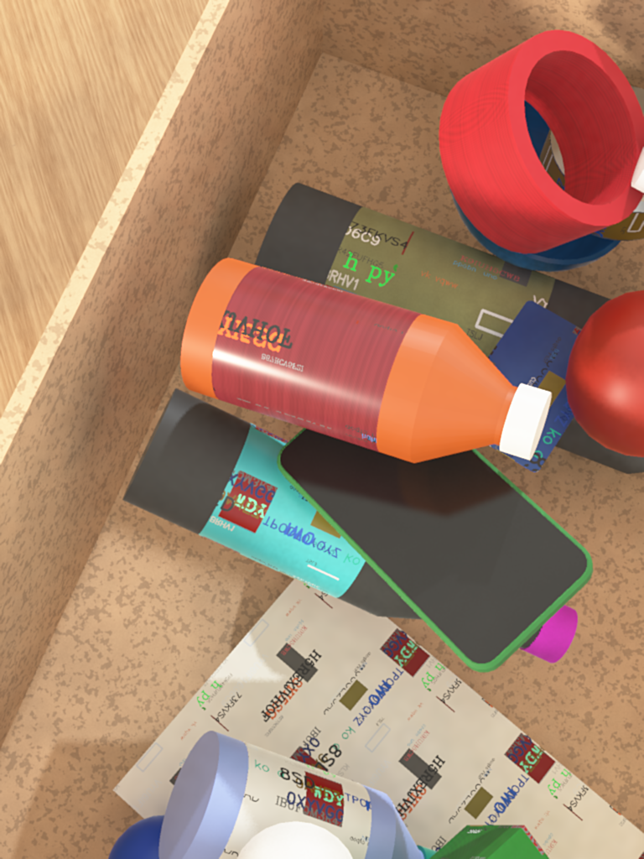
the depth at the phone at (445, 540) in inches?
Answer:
21.4 in.
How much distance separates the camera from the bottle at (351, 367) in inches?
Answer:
20.3 in.
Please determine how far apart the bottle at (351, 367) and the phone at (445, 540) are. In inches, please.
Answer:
3.5 in.
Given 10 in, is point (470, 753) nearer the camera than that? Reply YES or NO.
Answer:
NO.
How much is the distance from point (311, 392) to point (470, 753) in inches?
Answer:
9.8 in.
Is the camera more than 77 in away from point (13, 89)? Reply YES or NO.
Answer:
NO.
